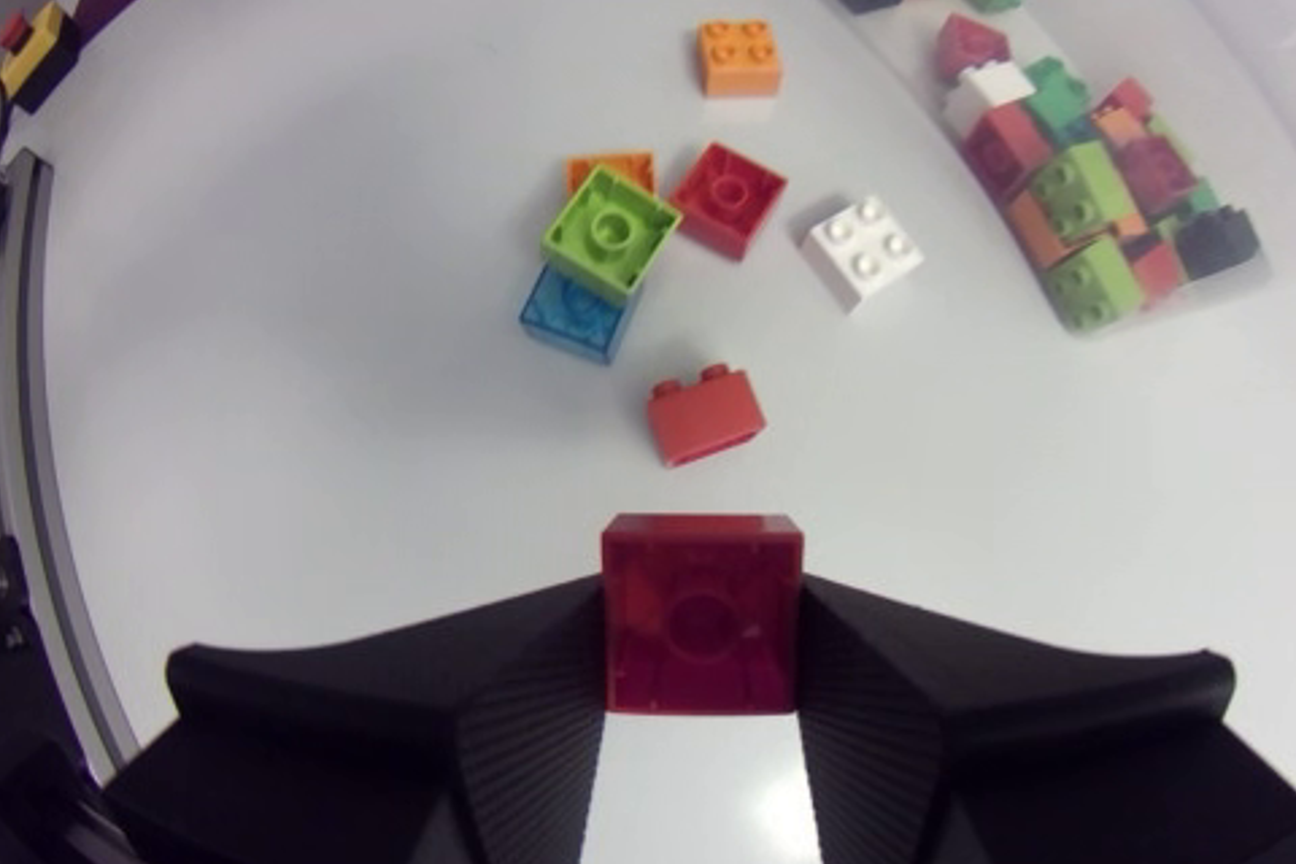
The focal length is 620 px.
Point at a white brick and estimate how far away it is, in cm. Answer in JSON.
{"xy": [862, 249], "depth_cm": 20.9}
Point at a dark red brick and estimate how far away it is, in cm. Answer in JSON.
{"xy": [703, 611], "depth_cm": 9.3}
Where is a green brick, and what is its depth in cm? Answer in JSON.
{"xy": [614, 230], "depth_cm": 18.8}
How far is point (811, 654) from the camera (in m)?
0.086
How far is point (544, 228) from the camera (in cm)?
22.1
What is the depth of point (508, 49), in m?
0.235
